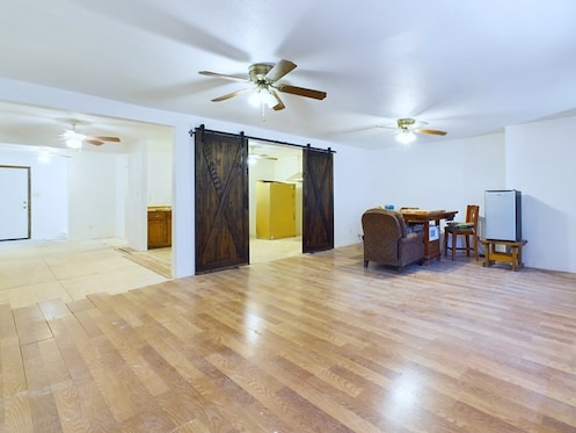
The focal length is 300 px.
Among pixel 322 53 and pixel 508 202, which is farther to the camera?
pixel 508 202

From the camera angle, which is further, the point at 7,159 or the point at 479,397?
the point at 7,159

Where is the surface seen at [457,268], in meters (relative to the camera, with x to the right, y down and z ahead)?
(2.77, 0.84, 4.73)

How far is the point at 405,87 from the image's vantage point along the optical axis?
3.24m

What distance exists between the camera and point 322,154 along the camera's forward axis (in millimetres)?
6552

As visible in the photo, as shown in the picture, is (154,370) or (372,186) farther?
(372,186)

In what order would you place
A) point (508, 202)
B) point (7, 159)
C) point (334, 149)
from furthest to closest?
point (7, 159) → point (334, 149) → point (508, 202)

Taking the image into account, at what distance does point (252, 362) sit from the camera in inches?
89.4

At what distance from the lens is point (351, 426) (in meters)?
1.59

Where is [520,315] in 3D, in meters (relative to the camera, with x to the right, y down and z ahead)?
(2.31, 0.97, 2.84)

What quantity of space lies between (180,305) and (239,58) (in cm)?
262

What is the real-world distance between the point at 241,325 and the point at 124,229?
288 inches

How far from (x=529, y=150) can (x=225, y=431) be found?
5.61 m

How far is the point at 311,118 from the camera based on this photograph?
184 inches

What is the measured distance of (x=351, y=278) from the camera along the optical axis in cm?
441

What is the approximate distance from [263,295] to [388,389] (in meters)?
2.10

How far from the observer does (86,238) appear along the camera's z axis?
8907 mm

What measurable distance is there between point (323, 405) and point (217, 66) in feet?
9.39

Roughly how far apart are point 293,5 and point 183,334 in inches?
106

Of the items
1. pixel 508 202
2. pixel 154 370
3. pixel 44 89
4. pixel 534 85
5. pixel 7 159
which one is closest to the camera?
pixel 154 370

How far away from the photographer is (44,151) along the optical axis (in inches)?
331

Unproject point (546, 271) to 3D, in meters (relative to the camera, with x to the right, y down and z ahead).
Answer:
(4.07, 0.85, 4.43)

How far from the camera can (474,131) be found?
5.31 metres
